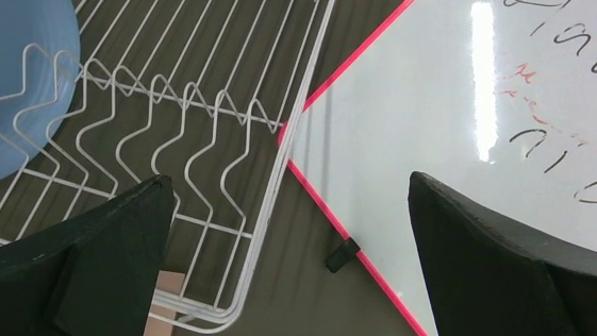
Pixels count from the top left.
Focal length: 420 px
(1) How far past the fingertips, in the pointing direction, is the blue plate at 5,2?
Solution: 21.6 centimetres
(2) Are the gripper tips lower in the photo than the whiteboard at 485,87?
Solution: Yep
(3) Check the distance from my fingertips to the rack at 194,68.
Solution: 32.4 centimetres
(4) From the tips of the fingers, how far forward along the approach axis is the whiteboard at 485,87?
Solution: 13.9 centimetres
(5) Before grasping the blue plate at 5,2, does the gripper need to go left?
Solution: Yep
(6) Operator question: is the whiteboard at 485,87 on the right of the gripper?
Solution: Yep
